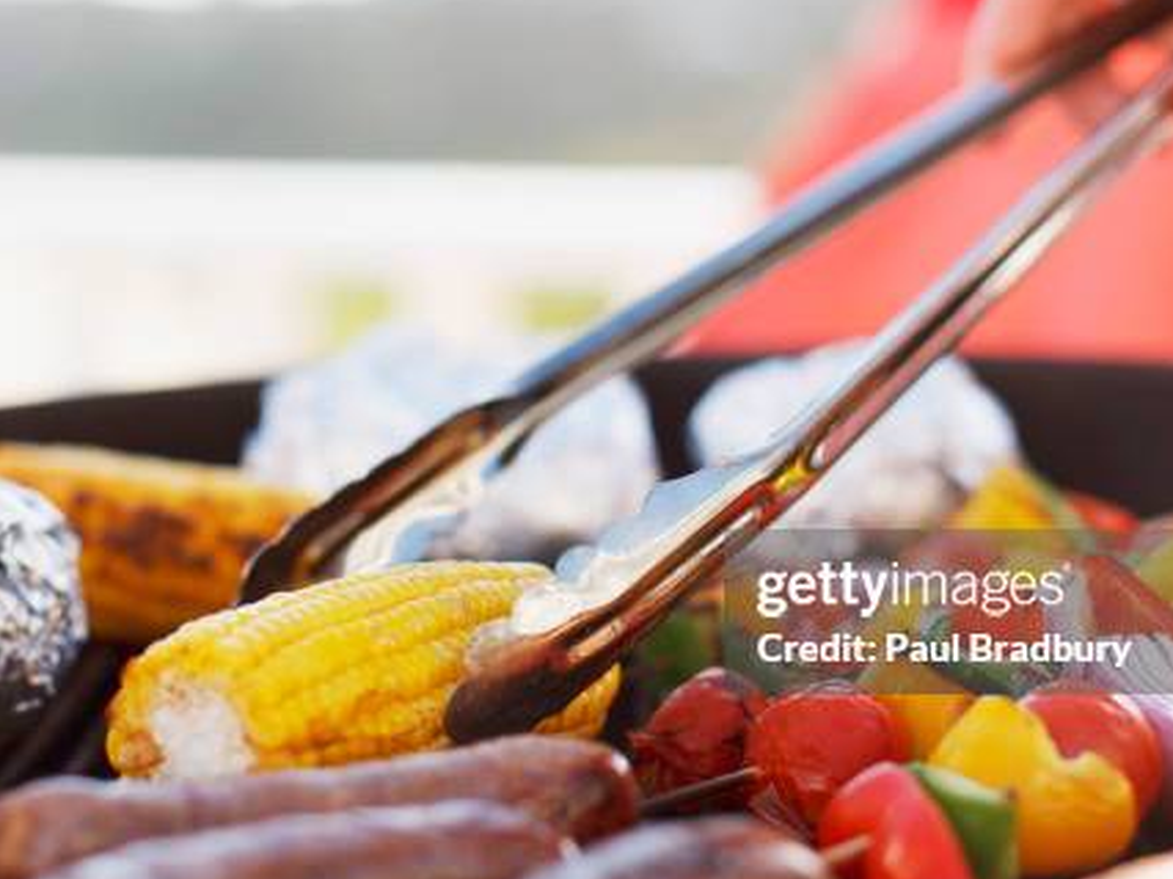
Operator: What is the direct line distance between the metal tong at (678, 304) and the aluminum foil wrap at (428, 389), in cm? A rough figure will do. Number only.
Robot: 13
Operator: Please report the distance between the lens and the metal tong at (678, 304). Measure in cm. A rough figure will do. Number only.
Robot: 68
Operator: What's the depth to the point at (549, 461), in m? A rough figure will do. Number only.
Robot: 0.76
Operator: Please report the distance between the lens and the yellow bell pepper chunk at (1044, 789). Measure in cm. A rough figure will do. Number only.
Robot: 56
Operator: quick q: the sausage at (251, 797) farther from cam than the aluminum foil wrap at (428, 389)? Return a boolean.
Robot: false
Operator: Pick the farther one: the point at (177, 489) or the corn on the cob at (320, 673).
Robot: point at (177, 489)
